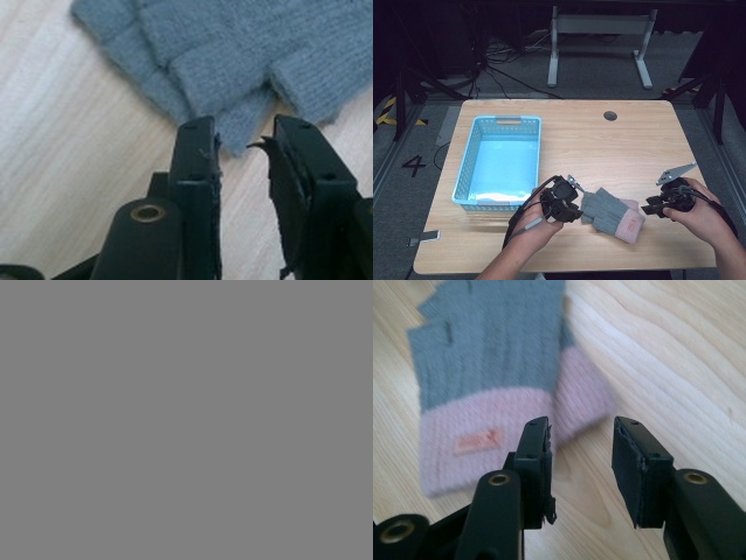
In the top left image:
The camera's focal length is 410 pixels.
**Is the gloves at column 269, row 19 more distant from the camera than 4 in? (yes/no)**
Yes.

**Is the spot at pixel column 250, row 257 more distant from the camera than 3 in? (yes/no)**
Yes.

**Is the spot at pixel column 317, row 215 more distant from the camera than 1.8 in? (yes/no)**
Yes.

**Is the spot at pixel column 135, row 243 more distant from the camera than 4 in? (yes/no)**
No.

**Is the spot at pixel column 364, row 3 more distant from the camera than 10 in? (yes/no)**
No.

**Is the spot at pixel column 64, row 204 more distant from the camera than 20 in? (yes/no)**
No.

